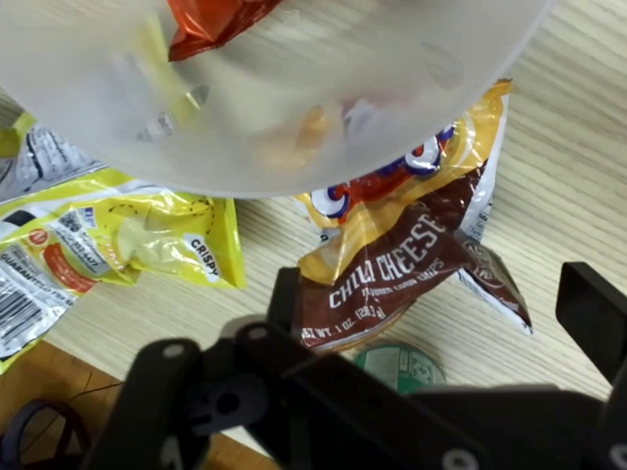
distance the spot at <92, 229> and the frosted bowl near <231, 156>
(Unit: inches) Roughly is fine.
Approx. 3 inches.
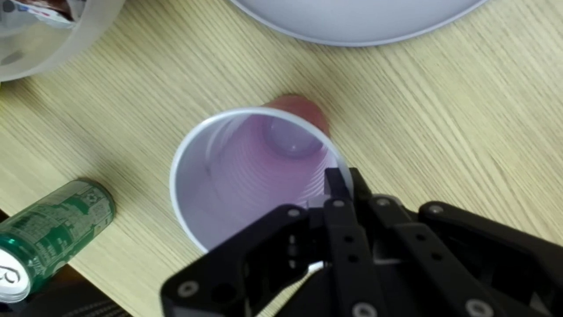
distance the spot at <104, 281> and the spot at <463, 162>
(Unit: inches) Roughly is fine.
Approx. 15 inches.
